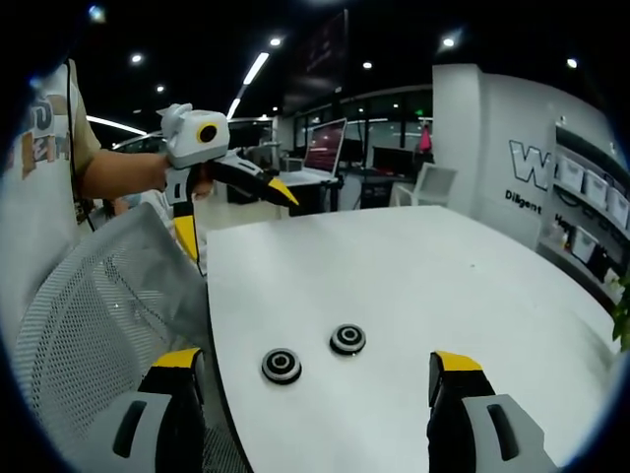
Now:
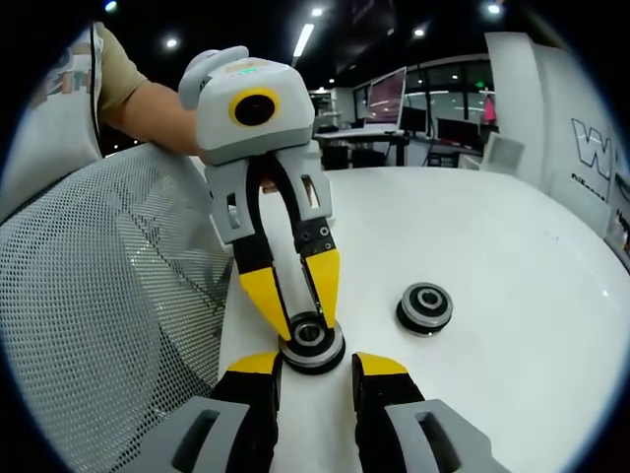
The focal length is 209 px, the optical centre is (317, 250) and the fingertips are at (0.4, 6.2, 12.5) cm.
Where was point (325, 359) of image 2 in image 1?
[290, 375]
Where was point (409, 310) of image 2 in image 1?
[336, 342]
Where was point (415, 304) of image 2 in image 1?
[340, 338]
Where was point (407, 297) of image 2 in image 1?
[335, 334]
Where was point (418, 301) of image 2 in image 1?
[342, 336]
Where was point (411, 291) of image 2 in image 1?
[338, 330]
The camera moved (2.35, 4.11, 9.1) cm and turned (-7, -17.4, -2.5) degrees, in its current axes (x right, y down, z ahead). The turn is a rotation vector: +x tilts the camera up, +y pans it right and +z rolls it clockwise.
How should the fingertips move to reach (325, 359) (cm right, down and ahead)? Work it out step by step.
Same point in image 1: (290, 375)
Lens distortion: too large to triangulate
Depth ≈ 11.0 cm
Right of the camera ≈ 0.4 cm
Down from the camera ≈ 6.4 cm
Offset = (right, down, depth) - fingertips = (0.4, 6.4, 11.0) - (0.4, 6.2, 12.5) = (0.0, 0.2, -1.5) cm
Would closing now pinch that exact spot? yes
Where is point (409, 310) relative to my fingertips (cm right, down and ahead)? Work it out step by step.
Same point in image 1: (336, 342)
Lens distortion: too large to triangulate
Depth ≈ 13.1 cm
Right of the camera ≈ 6.4 cm
Down from the camera ≈ 4.2 cm
Offset = (right, down, depth) - fingertips = (6.4, 4.2, 13.1) - (0.4, 6.2, 12.5) = (6.0, -2.0, 0.6) cm
Would closing now pinch that exact spot? no
